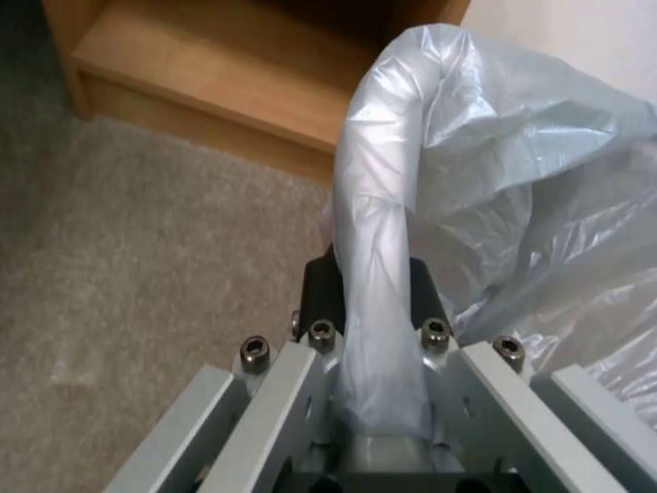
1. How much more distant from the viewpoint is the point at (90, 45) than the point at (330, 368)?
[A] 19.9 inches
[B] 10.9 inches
[B]
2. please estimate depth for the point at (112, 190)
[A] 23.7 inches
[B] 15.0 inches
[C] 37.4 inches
[B]
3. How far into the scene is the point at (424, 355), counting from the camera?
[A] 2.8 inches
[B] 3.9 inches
[B]
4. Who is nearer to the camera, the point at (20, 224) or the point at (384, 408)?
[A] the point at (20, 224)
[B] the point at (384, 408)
[B]
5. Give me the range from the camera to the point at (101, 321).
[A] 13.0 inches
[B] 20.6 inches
[A]
